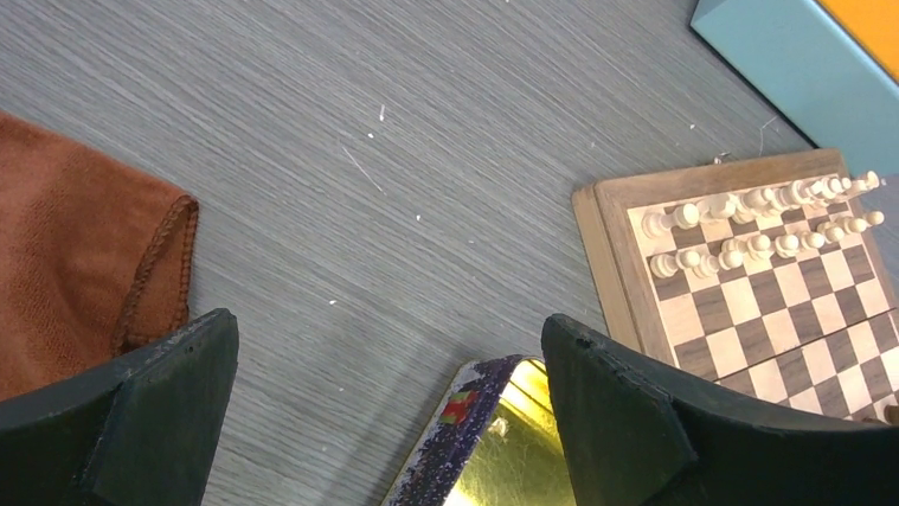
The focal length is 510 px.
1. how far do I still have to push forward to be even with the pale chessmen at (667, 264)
Around 0.123 m to go.
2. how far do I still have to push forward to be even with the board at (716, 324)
Around 0.105 m to go.
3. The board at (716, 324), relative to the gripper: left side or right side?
I'd say right.
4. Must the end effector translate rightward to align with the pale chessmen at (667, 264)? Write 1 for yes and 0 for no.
1
